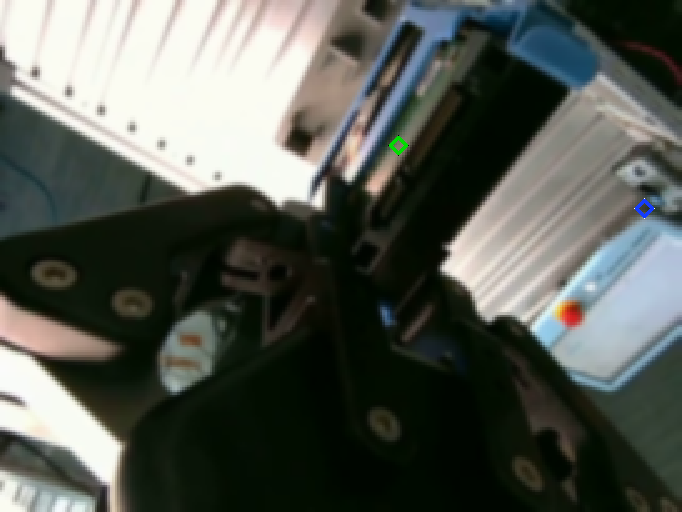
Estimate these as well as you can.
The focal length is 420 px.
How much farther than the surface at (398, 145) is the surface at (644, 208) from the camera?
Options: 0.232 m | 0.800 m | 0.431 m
0.431 m
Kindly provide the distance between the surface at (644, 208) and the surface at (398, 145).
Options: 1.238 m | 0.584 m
0.584 m
